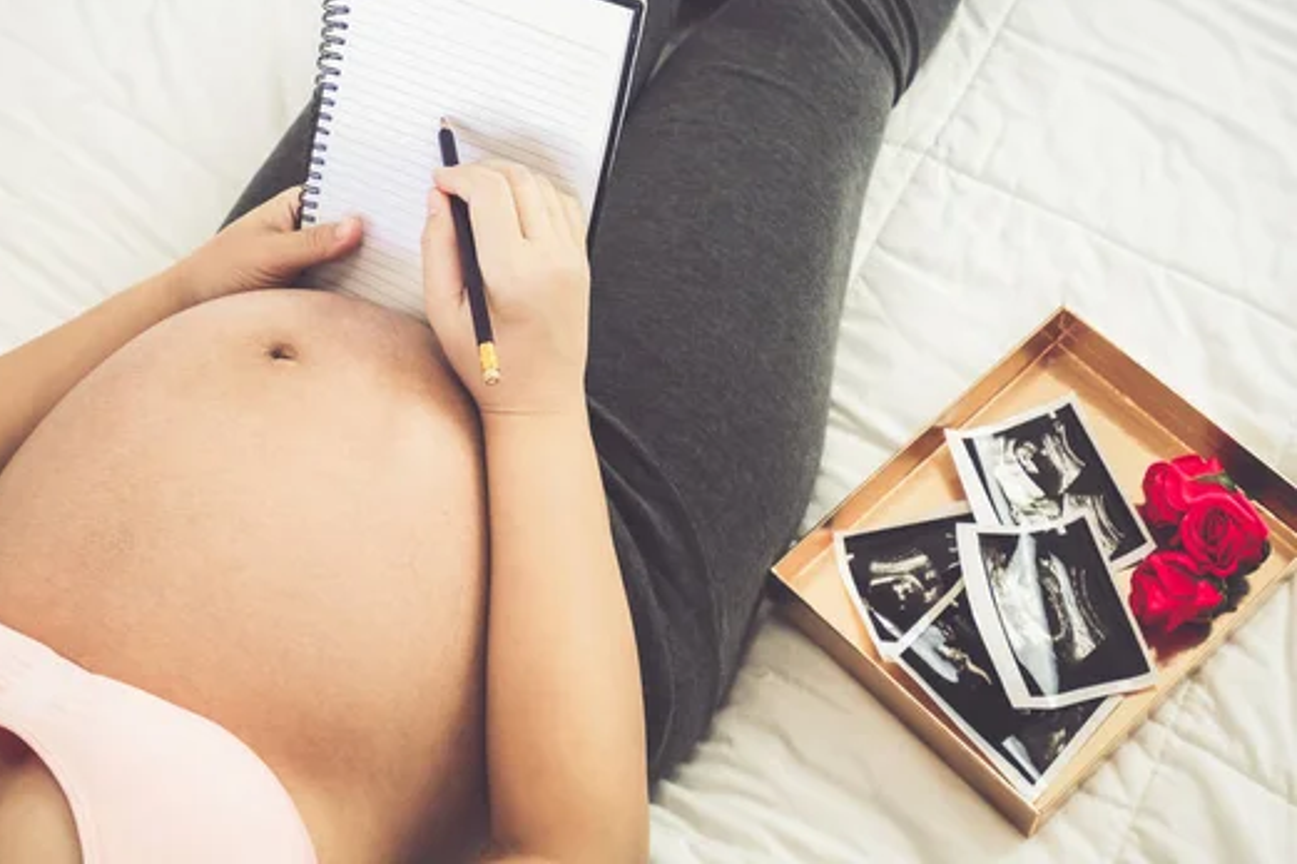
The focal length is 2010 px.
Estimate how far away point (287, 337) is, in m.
1.042
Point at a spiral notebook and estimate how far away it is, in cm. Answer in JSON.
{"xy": [464, 73], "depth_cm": 100.0}
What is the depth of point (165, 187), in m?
1.314
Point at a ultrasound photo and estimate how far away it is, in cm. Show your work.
Position in the image: (989, 705)
Edge pixels: (919, 633), (1066, 763)
Size in the image = sqrt((1066 - 919)**2 + (763 - 633)**2) = 196 px
Physical size ~ 10.5 cm
Distance = focal length * physical size / size in the image = 2010 * 10.5 / 196 = 107.7 cm
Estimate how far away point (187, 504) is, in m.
0.977
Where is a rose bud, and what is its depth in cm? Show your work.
Position in the image: (1223, 534)
Edge pixels: (1186, 514), (1263, 556)
Size in the image = sqrt((1263 - 1186)**2 + (556 - 514)**2) = 88 px
Physical size ~ 4.7 cm
Distance = focal length * physical size / size in the image = 2010 * 4.7 / 88 = 107.4 cm
